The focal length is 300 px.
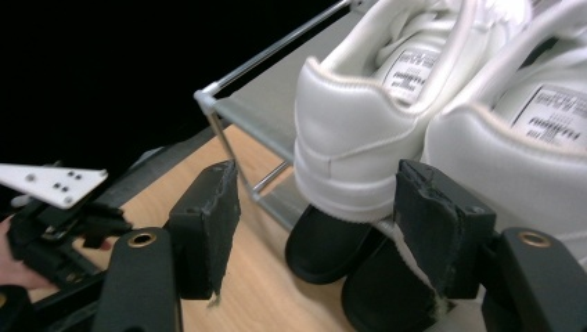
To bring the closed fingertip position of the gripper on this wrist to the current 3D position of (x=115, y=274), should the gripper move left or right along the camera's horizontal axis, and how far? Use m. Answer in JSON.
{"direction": "left", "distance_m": 0.043}

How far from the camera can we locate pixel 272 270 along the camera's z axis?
0.396 meters

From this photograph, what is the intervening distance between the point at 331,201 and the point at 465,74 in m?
0.103

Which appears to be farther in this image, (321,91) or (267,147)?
(267,147)

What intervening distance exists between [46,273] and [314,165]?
280mm

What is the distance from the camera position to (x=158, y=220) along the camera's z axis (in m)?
0.479

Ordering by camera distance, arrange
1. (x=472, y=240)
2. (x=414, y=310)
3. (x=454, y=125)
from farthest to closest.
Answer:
(x=414, y=310), (x=454, y=125), (x=472, y=240)

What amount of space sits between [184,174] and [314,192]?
0.398 m

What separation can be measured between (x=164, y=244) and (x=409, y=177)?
70 mm

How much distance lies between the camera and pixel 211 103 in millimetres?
319

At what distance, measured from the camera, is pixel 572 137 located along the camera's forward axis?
155 millimetres

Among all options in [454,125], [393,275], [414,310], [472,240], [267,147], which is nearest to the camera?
[472,240]

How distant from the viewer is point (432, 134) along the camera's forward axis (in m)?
0.148

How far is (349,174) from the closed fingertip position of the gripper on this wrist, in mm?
59

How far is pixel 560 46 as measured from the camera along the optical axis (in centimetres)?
17.2

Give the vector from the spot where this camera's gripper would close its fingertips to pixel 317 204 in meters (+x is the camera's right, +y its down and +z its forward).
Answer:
(0.007, 0.018, 0.083)

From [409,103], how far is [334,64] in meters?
0.056

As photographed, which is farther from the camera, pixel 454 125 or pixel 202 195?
pixel 454 125

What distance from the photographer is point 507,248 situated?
0.206 ft

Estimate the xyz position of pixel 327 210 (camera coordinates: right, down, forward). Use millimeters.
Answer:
(22, 29, 192)

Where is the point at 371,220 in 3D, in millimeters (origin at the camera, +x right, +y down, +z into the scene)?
(50, 35, 190)

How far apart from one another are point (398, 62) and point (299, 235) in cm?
23.6

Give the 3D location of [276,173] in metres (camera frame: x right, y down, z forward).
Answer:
(-0.027, 0.013, 0.488)

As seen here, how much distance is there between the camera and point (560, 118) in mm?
161

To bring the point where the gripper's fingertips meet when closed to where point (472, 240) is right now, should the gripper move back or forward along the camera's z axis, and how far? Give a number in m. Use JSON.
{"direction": "back", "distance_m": 0.043}

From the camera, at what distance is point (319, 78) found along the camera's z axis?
0.147m

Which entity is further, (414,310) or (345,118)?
(414,310)
